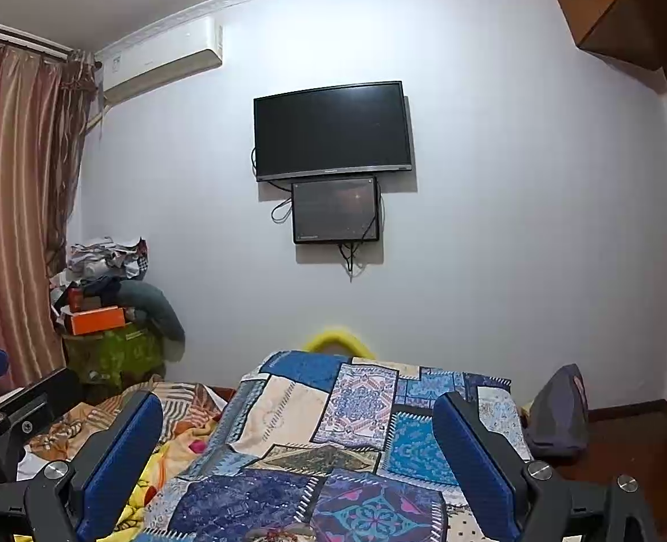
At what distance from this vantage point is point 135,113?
72.23 inches

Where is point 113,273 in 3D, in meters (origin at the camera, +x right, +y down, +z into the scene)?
(-1.147, -0.006, 1.599)

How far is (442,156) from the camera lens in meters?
1.537

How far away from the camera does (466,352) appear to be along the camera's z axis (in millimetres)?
1588

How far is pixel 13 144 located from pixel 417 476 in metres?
2.389

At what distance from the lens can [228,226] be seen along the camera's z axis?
176.4 centimetres

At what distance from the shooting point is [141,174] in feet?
6.063

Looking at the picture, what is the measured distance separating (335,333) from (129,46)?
2.314m

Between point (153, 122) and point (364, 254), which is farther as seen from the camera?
point (153, 122)

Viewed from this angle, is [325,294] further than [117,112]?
No

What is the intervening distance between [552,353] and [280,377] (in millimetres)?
1383

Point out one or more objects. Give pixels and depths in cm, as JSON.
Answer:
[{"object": "blue patchwork cloth", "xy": [363, 501], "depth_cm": 44.4}]

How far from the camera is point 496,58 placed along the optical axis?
56.31 inches

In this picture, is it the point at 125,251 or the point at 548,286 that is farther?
the point at 125,251

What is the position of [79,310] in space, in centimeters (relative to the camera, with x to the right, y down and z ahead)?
(-127.3, 17.5, 144.2)

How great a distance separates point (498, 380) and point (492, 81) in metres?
1.402

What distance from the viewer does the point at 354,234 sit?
1.571 meters

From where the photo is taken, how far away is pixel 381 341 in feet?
5.467
